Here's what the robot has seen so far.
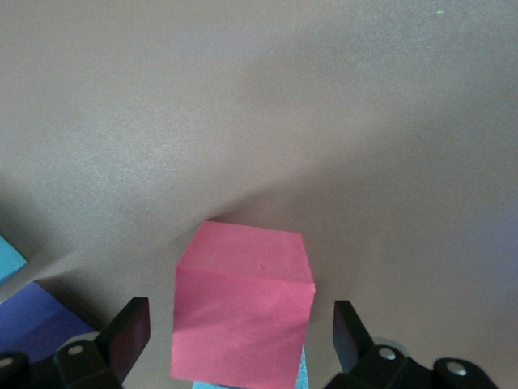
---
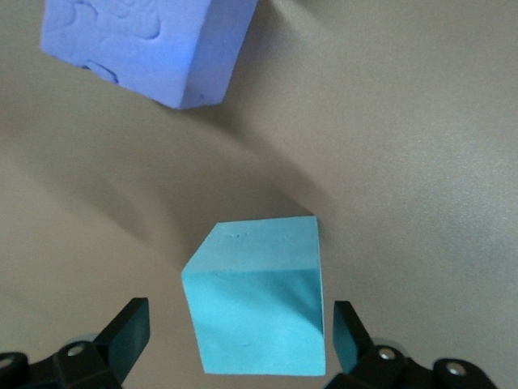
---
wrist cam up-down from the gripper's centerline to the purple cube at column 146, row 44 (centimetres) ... up: 12.1
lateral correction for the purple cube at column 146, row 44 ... left
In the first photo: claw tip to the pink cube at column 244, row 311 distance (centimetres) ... 3.2
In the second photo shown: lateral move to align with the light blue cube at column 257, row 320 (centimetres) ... right: 0.9
